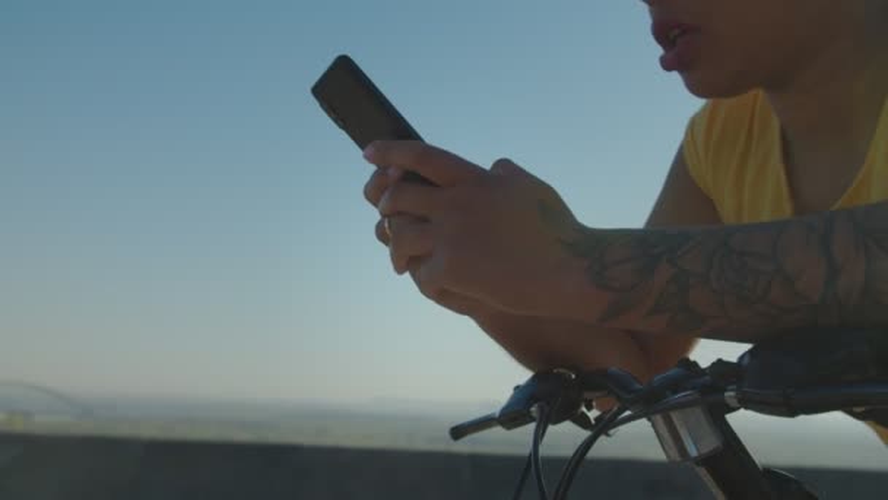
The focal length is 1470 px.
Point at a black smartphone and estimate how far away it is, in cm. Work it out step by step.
Pixel: (361, 107)
Edges: (324, 72), (431, 183)
Apparent size = √((431 - 324)² + (183 - 72)²) = 154 px
Physical size ≈ 10.0 cm
Depth = focal length · physical size / apparent size = 1470 · 10.0 / 154 = 95.5 cm
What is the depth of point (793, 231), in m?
0.858
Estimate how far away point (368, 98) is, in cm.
95.3
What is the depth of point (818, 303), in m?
0.840
